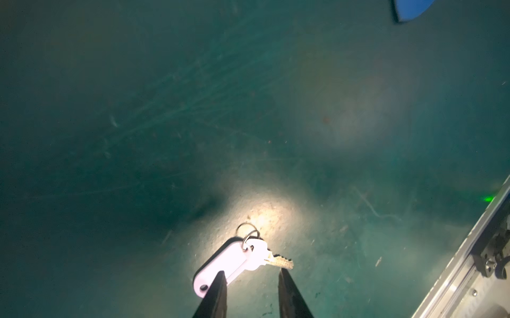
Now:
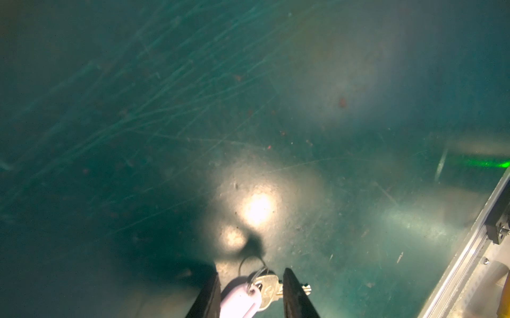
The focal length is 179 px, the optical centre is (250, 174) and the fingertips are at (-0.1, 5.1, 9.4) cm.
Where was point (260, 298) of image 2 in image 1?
[251, 256]
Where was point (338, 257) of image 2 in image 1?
[319, 244]
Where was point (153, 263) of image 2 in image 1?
[180, 207]
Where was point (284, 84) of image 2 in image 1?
[283, 101]
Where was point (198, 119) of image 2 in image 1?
[224, 115]
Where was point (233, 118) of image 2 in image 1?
[246, 118]
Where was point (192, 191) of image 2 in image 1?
[214, 162]
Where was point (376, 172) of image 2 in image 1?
[355, 178]
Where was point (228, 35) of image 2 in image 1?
[249, 67]
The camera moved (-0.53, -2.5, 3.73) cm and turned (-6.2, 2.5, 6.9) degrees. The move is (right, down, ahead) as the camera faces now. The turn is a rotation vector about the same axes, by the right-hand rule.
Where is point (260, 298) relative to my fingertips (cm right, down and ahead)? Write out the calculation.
Match in image 1: (251, 256)
Lens distortion: small
With the camera's turn undone = (251, 256) rotated by (6.2, -2.5, -6.9) degrees = (252, 233)
Shift in y = 233 - 298 = -65 px
Pixels from centre = 233 - 174 = 59 px
Depth = (focal length × move down - pixels from centre × move ahead) / shift = (179 × (-2.5) - 59 × 3.73) / (-65) = (-447.5 - 220.07) / (-65) = -667.57 / (-65) = 10.3 cm
Right of the camera ≈ 0.6 cm
Down from the camera ≈ 6.6 cm
From the fingertips = (right, down, depth) - fingertips = (0.6, 6.6, 10.3) - (-0.1, 5.1, 9.4) = (0.7, 1.5, 0.9) cm
Is that point where the fingertips would close? maybe
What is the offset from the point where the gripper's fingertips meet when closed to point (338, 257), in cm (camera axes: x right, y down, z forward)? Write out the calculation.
Match in image 1: (319, 244)
Lens distortion: small
With the camera's turn undone = (319, 244) rotated by (6.2, -2.5, -6.9) degrees = (314, 214)
Shift in y = 214 - 257 = -43 px
Pixels from centre = 214 - 174 = 40 px
Depth = (focal length × move down - pixels from centre × move ahead) / shift = (179 × (-2.5) - 40 × 3.73) / (-43) = (-447.5 - 149.2) / (-43) = -596.7 / (-43) = 13.9 cm
Right of the camera ≈ 6.9 cm
Down from the camera ≈ 6.0 cm
From the fingertips = (right, down, depth) - fingertips = (6.9, 6.0, 13.9) - (-0.1, 5.1, 9.4) = (7.0, 0.9, 4.5) cm
Is that point where the fingertips would close? no
